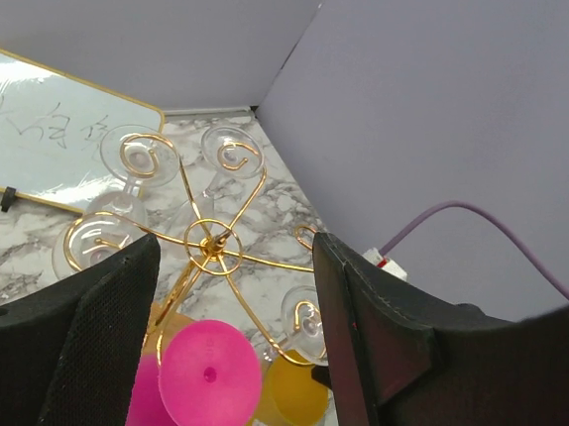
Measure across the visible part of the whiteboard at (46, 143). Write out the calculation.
Actual span ~ 21.0 cm
Opposite edges: (26, 197), (72, 76)
Span in the image = sqrt((72 - 26)**2 + (197 - 76)**2) = 129 px
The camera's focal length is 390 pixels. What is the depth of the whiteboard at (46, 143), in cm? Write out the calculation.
Depth = focal length * actual span / span in the image = 390 * 21.0 / 129 = 63.5 cm
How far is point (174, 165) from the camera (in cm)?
36.1
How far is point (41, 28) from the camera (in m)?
0.608
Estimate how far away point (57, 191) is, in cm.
61.9
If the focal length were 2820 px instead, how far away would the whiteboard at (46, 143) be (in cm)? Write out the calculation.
Depth = focal length * actual span / span in the image = 2820 * 21.0 / 129 = 459.1 cm
